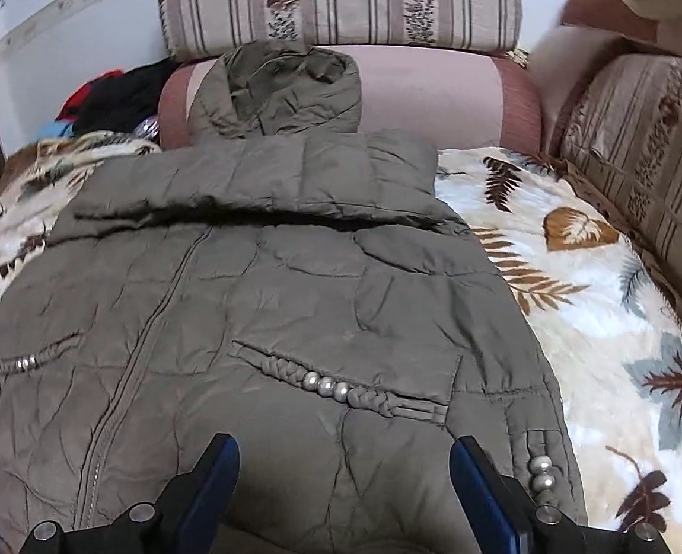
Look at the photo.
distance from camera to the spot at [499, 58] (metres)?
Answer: I'd say 0.650 metres.
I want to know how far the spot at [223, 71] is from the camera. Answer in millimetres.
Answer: 519 millimetres, roughly.
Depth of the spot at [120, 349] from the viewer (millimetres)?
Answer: It's 218 millimetres away.
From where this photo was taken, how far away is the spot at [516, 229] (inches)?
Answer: Around 15.9 inches.
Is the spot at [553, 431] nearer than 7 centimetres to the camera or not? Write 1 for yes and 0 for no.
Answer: 0
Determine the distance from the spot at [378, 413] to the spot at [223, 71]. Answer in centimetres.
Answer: I get 58.1 centimetres.
